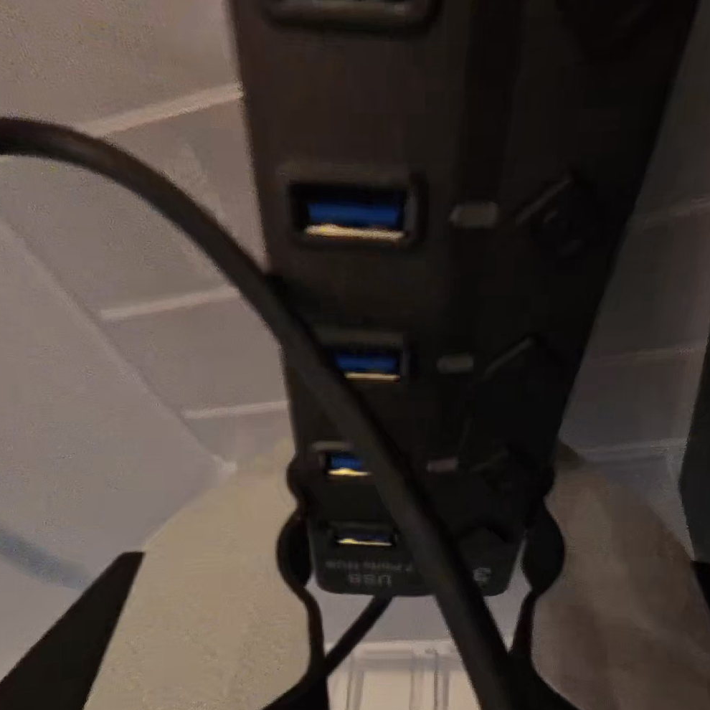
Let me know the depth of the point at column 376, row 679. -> 299 mm
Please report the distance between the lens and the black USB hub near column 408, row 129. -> 67 mm
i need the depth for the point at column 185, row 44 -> 103 mm
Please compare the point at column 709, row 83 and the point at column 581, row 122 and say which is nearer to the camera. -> The point at column 581, row 122
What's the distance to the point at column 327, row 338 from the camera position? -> 83 mm
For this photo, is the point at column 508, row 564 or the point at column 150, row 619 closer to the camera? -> The point at column 150, row 619
